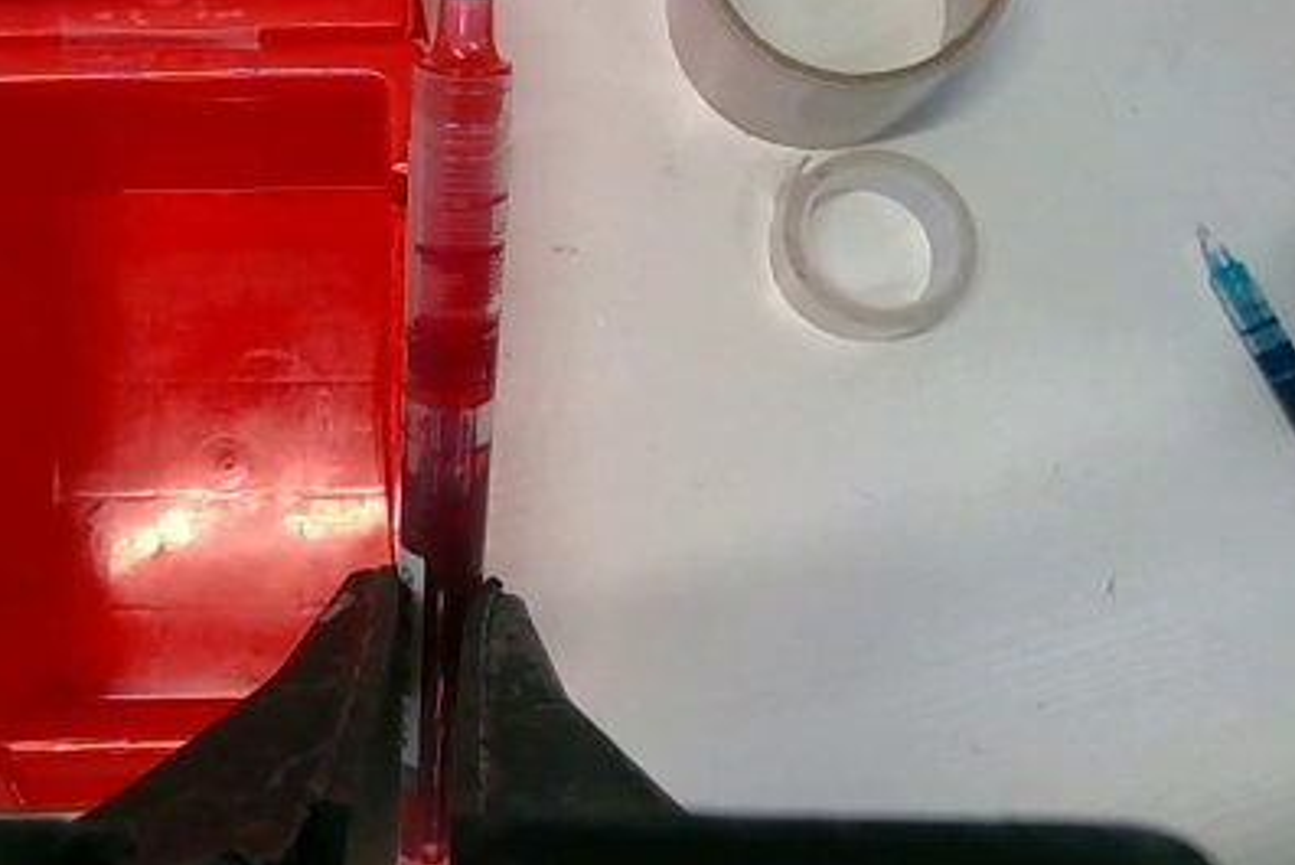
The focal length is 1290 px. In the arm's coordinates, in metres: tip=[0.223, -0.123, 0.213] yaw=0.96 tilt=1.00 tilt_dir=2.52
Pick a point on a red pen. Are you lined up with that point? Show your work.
Red pen: at (464, 79)
Spot straight below the gripper: (457, 619)
Offset right in the picture ≈ 0.003 m
Offset up in the picture ≈ 0.046 m
Picture right, in the arm's axes = (cos(yaw), sin(yaw)) = (cos(0.96), sin(0.96)) = (0.574, 0.819)
Picture up, in the arm's axes = (-sin(yaw), cos(yaw)) = (-0.819, 0.574)
Move = offset right × picture right + offset up × picture up = 0.003 × (0.574, 0.819) + 0.046 × (-0.819, 0.574) = (-0.036, 0.029) m
New position = tip + move = (0.223, -0.123) + (-0.036, 0.029) = (0.187, -0.094) m
Length of the move = √((-0.036)² + 0.029²) = 0.046 m
Lined up (within 0.02 m)? 0.046 ≥ 0.02, so no
